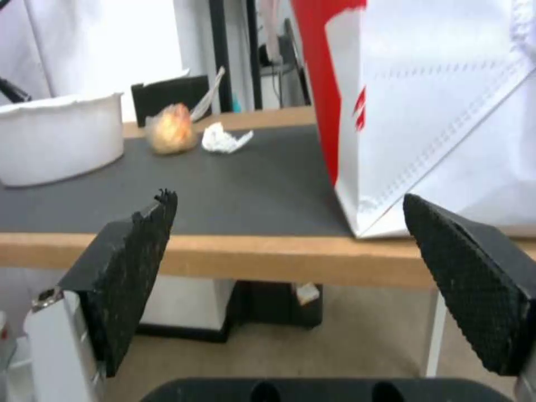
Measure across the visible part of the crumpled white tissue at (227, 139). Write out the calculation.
Physical size ≈ 8.1 cm
Opposite edges: (202, 134), (245, 144)
Apparent size = √((245 − 202)² + (144 − 134)²) = 44 px
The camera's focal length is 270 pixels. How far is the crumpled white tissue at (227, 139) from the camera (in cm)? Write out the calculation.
Distance from the camera = focal length × physical size ÷ apparent size = 270 × 8.1 ÷ 44 = 49.7 cm
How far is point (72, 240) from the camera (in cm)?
27.8
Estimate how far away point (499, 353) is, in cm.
7.5
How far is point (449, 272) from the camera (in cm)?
9.5
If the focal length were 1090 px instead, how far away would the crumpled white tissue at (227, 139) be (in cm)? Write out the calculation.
Distance from the camera = focal length × physical size ÷ apparent size = 1090 × 8.1 ÷ 44 = 200.7 cm
